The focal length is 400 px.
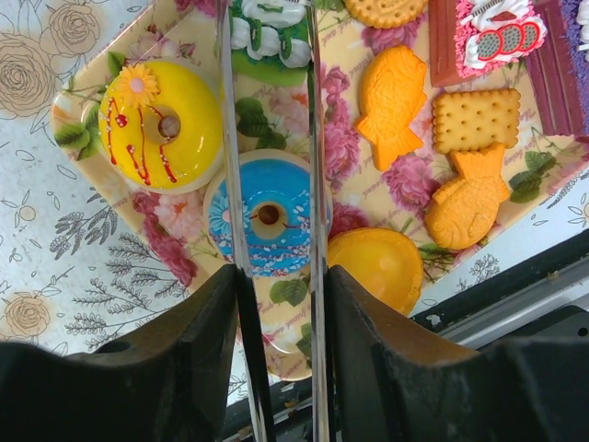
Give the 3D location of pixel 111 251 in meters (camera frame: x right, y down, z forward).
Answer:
(-0.110, 0.018, 0.236)

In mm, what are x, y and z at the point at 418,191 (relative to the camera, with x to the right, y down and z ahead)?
(72, -17, 234)

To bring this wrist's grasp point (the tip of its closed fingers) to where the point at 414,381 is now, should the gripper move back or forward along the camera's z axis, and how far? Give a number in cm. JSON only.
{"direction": "back", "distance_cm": 10.1}

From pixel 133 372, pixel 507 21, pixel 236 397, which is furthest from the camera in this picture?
pixel 236 397

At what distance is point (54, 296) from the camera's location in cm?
23.8

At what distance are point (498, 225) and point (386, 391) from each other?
0.659 ft

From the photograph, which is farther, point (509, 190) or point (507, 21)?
point (509, 190)

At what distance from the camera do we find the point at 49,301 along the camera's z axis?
23.9cm

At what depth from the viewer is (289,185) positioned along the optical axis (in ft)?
0.654

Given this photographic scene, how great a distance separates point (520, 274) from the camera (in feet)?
0.873

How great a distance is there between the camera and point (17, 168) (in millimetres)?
224

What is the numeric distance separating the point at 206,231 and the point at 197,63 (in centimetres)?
9.4

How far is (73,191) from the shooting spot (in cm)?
22.8

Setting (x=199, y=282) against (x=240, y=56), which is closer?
(x=240, y=56)

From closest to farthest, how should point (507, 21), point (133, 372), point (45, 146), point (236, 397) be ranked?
point (133, 372), point (507, 21), point (45, 146), point (236, 397)

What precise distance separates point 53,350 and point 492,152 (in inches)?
11.28

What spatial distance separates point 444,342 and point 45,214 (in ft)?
0.767

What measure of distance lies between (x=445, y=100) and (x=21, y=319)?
11.10 inches

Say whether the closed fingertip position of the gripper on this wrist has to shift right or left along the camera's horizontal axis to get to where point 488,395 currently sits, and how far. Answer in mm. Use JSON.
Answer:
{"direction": "right", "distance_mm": 22}

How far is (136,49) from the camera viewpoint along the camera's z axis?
210 millimetres

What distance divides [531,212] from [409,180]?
3.22 inches

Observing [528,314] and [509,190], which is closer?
[509,190]

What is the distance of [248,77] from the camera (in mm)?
217

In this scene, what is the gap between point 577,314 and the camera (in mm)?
250

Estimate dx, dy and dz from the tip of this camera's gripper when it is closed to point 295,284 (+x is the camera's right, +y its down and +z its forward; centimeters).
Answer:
(0.5, 1.8, 9.3)

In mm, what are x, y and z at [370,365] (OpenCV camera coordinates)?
(14, 27, 73)

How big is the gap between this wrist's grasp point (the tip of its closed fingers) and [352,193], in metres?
0.098
